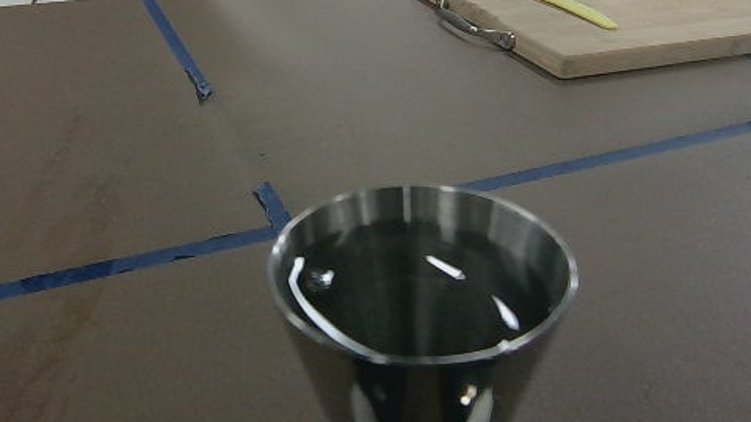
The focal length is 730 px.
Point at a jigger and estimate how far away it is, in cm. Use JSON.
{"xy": [405, 273], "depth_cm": 22.0}
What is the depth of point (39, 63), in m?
0.505
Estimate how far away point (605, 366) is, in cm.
25.7
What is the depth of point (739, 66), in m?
0.536
